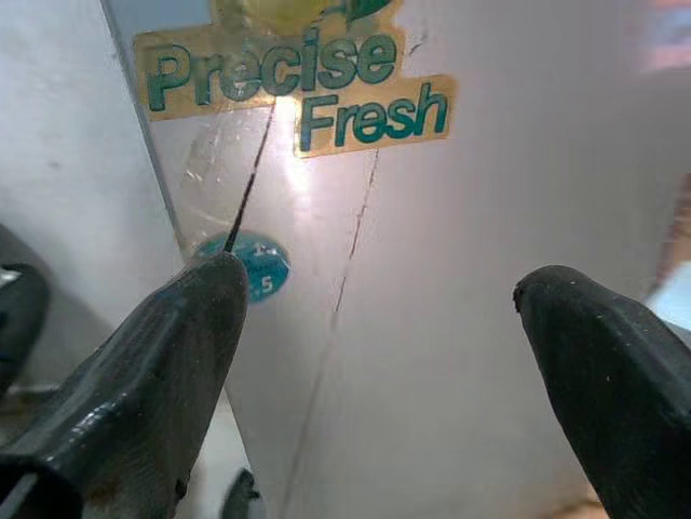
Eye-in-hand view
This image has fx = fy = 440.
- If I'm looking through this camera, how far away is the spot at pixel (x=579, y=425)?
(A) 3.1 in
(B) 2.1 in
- (A)
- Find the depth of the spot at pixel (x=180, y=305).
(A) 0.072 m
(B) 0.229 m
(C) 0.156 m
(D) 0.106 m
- (A)
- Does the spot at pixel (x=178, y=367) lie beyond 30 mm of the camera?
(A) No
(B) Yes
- (B)
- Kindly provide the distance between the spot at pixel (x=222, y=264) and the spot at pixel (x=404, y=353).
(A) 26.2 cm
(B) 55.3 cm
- (A)
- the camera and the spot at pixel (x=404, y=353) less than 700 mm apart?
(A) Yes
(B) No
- (A)
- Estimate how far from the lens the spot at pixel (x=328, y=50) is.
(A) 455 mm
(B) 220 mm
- (B)
